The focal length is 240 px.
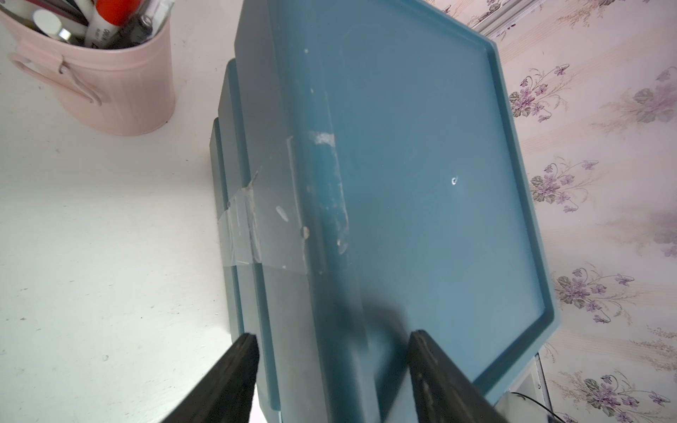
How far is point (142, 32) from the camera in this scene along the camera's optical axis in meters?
0.149

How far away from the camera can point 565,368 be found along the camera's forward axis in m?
0.587

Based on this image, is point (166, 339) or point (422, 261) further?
point (166, 339)

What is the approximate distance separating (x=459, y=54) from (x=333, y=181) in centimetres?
14.5

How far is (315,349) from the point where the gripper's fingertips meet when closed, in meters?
0.018

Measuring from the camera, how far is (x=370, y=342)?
0.086 m

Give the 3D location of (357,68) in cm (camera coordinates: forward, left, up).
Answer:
(10.6, -1.1, 5.9)

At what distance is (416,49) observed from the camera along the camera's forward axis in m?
0.134

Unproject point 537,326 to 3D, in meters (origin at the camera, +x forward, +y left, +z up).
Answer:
(0.154, -0.134, -0.073)

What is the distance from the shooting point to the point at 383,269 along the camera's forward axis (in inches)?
3.76

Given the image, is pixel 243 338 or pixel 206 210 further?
pixel 206 210

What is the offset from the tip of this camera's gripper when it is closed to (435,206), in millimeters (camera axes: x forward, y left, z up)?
(26, -52, 51)

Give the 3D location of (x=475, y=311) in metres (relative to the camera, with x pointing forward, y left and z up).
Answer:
(0.125, -0.075, -0.051)

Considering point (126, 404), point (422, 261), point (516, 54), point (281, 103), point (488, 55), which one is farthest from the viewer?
point (516, 54)

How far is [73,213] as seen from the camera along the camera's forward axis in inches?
8.12

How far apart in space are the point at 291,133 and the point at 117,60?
15.8 centimetres

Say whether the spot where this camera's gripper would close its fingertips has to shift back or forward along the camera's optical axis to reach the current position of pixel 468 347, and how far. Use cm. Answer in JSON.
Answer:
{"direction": "forward", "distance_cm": 2.2}

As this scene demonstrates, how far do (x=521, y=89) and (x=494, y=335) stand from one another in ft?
2.380

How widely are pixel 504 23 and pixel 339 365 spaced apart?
0.876 meters

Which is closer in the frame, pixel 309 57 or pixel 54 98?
pixel 309 57

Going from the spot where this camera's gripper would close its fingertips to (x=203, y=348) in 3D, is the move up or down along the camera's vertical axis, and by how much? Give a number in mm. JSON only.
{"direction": "down", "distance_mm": 82}

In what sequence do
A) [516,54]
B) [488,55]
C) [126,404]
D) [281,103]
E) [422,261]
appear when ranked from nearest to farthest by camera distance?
[281,103], [422,261], [488,55], [126,404], [516,54]

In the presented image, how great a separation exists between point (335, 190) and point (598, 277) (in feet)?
2.490

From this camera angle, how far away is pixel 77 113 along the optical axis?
0.205 m

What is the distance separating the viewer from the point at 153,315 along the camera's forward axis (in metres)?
0.223

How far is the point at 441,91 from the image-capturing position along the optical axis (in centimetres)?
14.1

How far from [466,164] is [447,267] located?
64 mm
